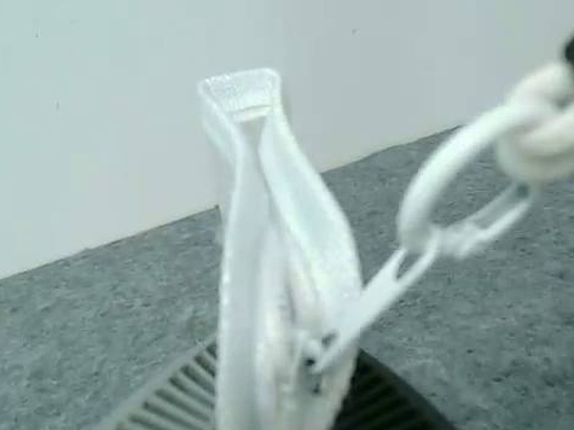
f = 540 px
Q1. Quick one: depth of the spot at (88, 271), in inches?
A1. 15.5 in

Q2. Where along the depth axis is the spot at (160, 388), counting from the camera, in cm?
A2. 9.5 cm

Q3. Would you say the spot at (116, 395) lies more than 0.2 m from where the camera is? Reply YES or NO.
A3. YES

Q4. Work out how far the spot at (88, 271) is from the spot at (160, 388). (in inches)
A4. 12.6 in

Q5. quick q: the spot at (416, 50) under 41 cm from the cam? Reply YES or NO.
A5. NO

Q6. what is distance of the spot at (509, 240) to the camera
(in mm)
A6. 344 mm

